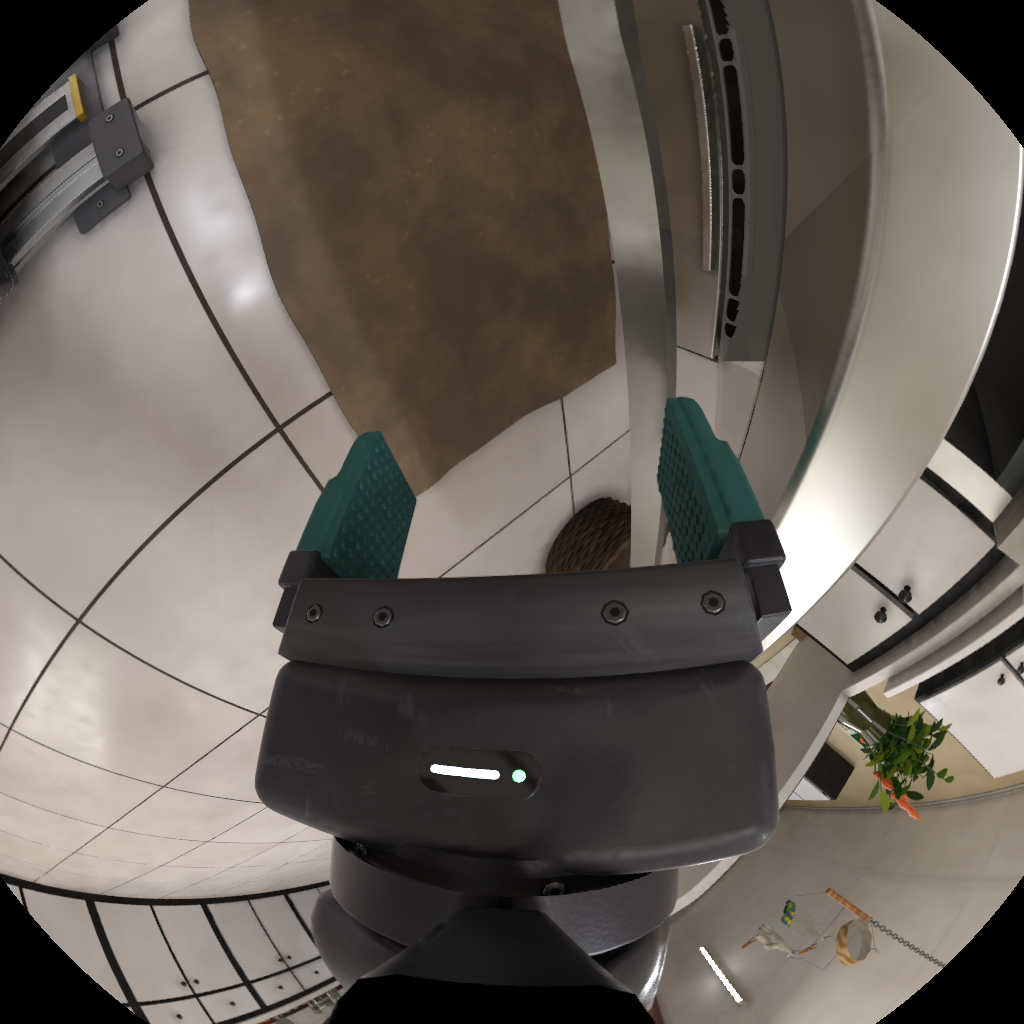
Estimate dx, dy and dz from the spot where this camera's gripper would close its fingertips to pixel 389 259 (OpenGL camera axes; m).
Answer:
(-0.141, 0.261, -0.212)

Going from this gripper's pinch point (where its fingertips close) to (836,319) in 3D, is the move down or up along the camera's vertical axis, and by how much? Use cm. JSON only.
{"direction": "up", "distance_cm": 2.5}

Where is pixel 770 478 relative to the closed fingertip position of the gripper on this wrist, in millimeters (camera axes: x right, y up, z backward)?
(90, -8, 14)

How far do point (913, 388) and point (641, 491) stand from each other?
11.9 centimetres

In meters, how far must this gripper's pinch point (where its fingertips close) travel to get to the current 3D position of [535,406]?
0.517

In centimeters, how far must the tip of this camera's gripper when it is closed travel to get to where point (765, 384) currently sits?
12.2

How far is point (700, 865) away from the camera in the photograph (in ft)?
1.888

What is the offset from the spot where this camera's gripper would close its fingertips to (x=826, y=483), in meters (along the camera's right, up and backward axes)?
(0.086, -0.012, 0.047)

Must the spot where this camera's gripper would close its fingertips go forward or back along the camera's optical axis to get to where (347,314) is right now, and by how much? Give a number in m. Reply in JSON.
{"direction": "forward", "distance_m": 0.221}

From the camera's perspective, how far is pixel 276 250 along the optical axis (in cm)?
25.8

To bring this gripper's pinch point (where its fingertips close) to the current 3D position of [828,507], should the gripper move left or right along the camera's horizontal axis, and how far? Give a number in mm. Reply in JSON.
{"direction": "right", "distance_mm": 92}

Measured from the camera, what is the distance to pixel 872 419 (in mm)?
62

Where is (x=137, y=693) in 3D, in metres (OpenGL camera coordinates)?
(-0.620, -0.301, -0.352)

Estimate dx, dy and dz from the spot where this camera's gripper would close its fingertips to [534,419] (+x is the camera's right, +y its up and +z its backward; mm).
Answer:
(35, 141, -515)

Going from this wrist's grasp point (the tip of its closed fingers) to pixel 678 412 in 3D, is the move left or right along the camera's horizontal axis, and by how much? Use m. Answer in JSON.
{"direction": "right", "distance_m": 0.044}

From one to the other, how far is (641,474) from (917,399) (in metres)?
0.111

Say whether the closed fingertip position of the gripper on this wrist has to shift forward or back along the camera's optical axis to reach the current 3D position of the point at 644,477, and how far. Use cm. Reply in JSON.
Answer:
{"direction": "forward", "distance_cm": 2.3}

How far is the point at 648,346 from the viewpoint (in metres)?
0.107

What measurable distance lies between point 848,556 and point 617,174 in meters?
0.140

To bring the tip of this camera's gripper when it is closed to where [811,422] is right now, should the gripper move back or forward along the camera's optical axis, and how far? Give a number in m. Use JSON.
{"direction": "back", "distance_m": 0.053}
